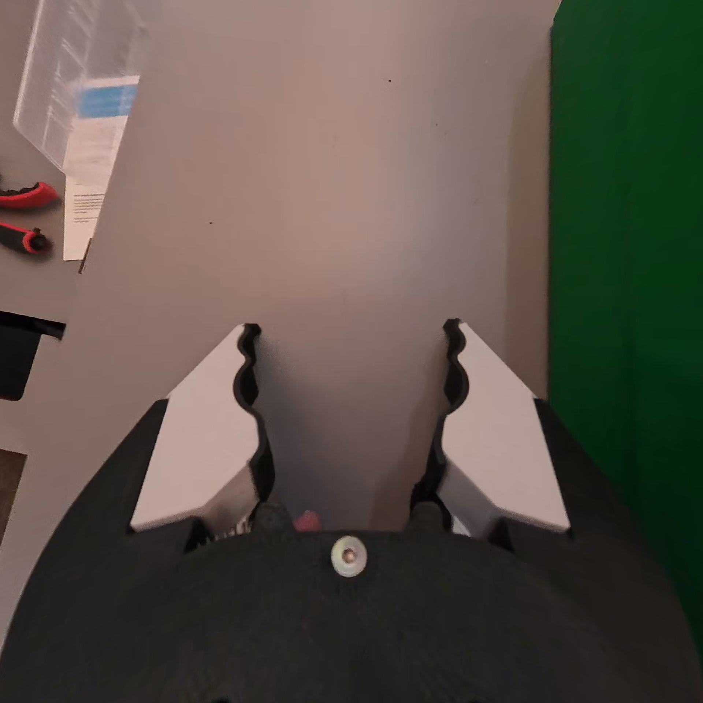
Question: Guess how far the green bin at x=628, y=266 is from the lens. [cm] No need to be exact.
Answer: Its depth is about 10 centimeters.

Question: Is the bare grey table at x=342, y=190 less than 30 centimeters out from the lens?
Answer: Yep.

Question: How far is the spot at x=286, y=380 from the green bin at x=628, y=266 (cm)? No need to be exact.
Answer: That's roughly 14 centimeters.

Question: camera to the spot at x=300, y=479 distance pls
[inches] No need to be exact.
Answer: Close to 6 inches.

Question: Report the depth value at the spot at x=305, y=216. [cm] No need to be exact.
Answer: Close to 16 centimeters.

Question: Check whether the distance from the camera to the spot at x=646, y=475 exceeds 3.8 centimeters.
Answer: Yep.

